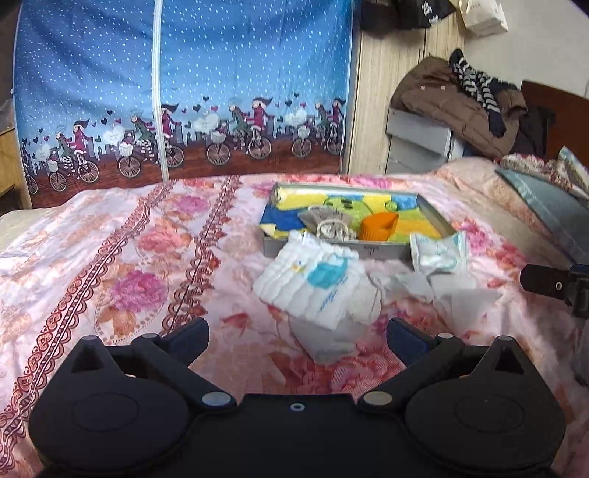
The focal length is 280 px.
(1) Please report the distance between the lens and the spot at column 405, row 84. Measure in cm.
Solution: 101.0 centimetres
(2) Please report the distance between the lens and the spot at column 532, row 212. Measure in cm.
Solution: 59.1 centimetres
(3) Please report the distance between the lens and the spot at column 186, row 260. Measure in cm.
Solution: 37.9 centimetres
(4) Please report the distance between the lens and the spot at column 284, row 134. Measure in cm.
Solution: 104.6 centimetres
(5) Please report the distance between the lens and the spot at column 150, row 117. Measure in cm.
Solution: 80.1 centimetres
(6) Please report the distance between the lens and the spot at column 315, row 78. Measure in cm.
Solution: 95.5 centimetres
